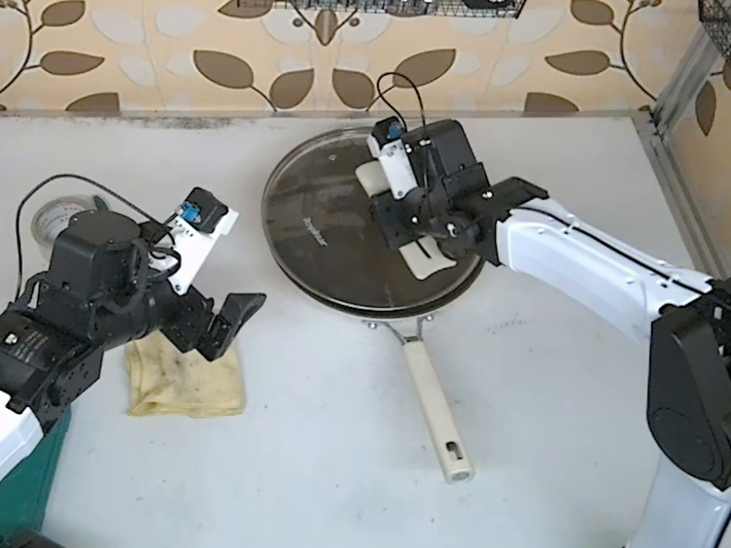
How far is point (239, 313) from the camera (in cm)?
64.4
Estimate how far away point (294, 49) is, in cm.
115.7
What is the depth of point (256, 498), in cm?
83.9
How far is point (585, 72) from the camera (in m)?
1.20
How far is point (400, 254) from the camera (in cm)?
88.2
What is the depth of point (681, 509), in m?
0.57
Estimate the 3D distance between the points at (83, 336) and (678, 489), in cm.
48.1
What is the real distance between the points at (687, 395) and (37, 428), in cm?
45.0
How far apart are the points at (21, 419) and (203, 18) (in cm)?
75.9
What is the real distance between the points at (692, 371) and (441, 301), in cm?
42.4
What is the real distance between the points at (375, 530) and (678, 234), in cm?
64.5
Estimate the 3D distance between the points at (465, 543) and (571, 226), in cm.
43.3
